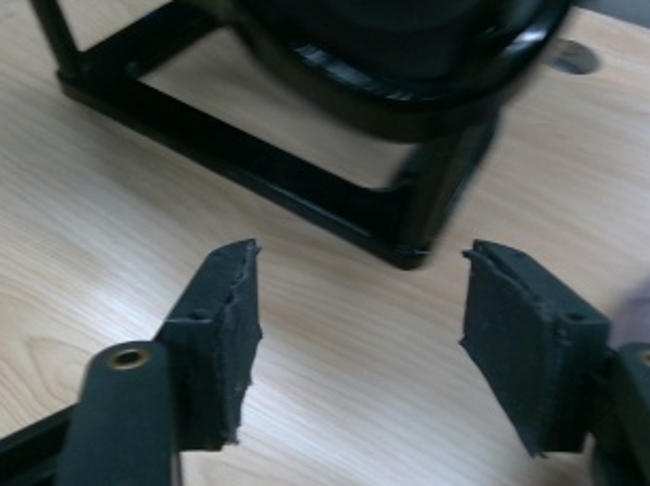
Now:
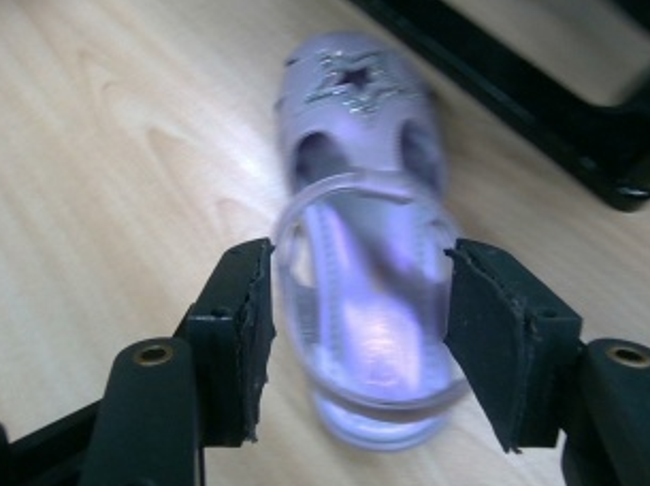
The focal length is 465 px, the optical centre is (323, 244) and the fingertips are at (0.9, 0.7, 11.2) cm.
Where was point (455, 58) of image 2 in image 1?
[246, 170]
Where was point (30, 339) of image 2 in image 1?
out of view
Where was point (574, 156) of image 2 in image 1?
[361, 233]
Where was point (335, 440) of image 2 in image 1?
out of view
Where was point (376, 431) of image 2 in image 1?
out of view
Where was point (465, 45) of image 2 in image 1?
[253, 159]
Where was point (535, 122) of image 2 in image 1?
[325, 212]
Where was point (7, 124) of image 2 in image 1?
out of view
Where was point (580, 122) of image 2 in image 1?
[359, 204]
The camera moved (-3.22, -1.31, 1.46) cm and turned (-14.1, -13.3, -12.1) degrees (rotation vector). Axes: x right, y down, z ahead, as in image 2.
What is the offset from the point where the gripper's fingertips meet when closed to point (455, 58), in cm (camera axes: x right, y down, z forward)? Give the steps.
Match in image 1: (246, 170)
Lens distortion: small
Corrected for the turn = (246, 170) rotated by (14.1, 13.3, 12.1) degrees = (384, 43)
Shift in x = 384 - 455 = -71 px
Pixels from centre = 384 - 323 = 61 px
Depth = (focal length * move right - pixels from centre * move ahead) / shift = (465 * (-3.22) - 61 * 1.46) / (-71) = (-1497.3 - 89.06) / (-71) = -1586.36 / (-71) = 22.3 cm
Right of the camera = (x - centre x) * depth / focal length = (455 - 323) * 22.3 / 465 = 6.3 cm
Down from the camera = (y - centre y) * depth / focal length = (58 - 244) * 22.3 / 465 = -8.9 cm
Offset = (right, down, depth) - fingertips = (6.3, -8.9, 22.3) - (0.9, 0.7, 11.2) = (5.4, -9.6, 11.1) cm
Between the fingers? no
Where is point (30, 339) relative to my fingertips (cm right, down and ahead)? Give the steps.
Match in image 1: out of view, so can't triangulate
Estimated depth: about 19.6 cm
Right of the camera = (x - centre x) * depth / focal length = (30 - 323) * 19.6 / 465 = -12.4 cm
Down from the camera = (y - centre y) * depth / focal length = (339 - 244) * 19.6 / 465 = 4.0 cm
Offset = (right, down, depth) - fingertips = (-12.4, 4.0, 19.6) - (0.9, 0.7, 11.2) = (-13.3, 3.3, 8.4) cm
Between the fingers? no
